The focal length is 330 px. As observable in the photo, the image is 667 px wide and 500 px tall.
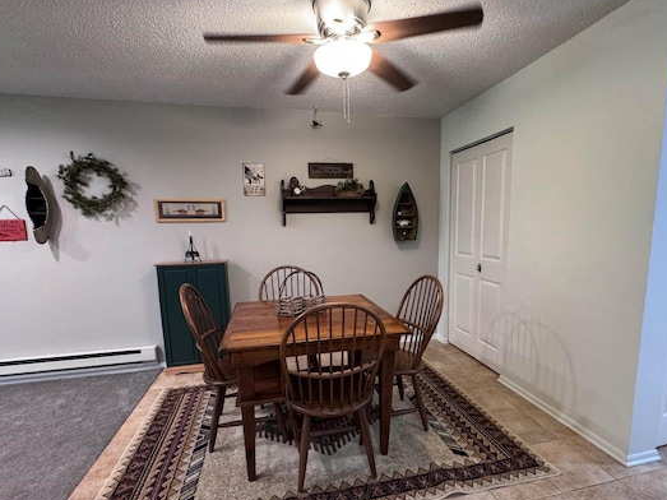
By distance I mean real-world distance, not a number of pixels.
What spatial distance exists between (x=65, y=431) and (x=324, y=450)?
176 cm

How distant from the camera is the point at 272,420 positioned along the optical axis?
2126mm

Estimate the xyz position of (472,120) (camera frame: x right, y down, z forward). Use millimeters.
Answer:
(1283, -1171, 3049)

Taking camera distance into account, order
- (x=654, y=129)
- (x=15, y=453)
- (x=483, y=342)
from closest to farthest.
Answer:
1. (x=654, y=129)
2. (x=15, y=453)
3. (x=483, y=342)

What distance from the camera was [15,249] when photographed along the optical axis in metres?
3.02

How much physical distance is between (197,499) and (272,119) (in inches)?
119

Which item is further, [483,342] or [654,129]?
[483,342]

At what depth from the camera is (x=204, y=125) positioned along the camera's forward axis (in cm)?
322

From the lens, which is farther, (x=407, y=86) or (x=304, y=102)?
(x=304, y=102)

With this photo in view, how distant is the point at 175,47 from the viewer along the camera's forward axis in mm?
2206

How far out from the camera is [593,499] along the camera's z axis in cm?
145

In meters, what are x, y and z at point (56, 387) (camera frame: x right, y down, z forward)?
(-2.37, 1.19, 2.86)

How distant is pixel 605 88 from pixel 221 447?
3042 millimetres

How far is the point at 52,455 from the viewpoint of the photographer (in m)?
1.96

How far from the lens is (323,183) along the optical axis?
3425mm

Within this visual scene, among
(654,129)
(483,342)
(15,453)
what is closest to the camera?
(654,129)

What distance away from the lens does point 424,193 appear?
3.64 m

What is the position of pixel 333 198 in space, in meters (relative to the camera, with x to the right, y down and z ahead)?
(0.01, -0.51, 3.37)

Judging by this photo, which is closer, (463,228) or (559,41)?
(559,41)

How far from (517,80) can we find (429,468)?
8.88 ft

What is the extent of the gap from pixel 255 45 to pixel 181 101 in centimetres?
129

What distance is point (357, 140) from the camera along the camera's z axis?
3458 mm

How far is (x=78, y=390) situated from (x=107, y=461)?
1.21m
